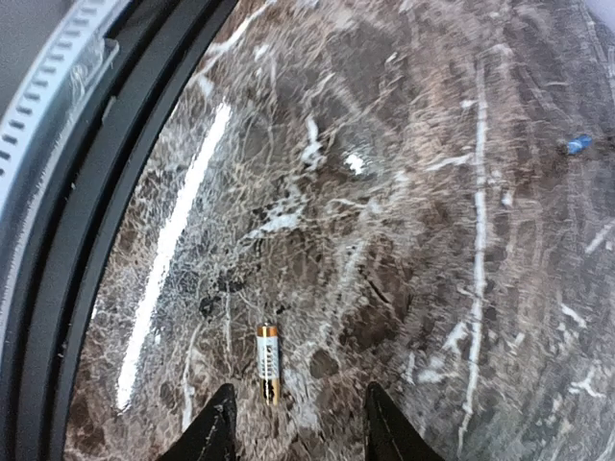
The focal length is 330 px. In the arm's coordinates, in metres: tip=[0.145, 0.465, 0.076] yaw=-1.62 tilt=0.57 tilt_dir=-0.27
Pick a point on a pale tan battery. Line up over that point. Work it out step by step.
Pale tan battery: pixel (265, 330)
Going straight down, the gripper lands at: (281, 347)
Offset right in the picture ≈ -0.008 m
Offset up in the picture ≈ 0.010 m
Picture right, in the arm's axes = (cos(yaw), sin(yaw)) = (cos(-1.62), sin(-1.62)) = (-0.049, -0.999)
Picture up, in the arm's axes = (-sin(yaw), cos(yaw)) = (0.999, -0.049)
Move = offset right × picture right + offset up × picture up = -0.008 × (-0.049, -0.999) + 0.010 × (0.999, -0.049) = (0.010, 0.008) m
Target = tip + move = (0.145, 0.465) + (0.010, 0.008) = (0.155, 0.473) m
Distance to move = √(0.010² + 0.008²) = 0.013 m
Lined up to begin with (within 0.02 m)? 0.013 < 0.02, so yes
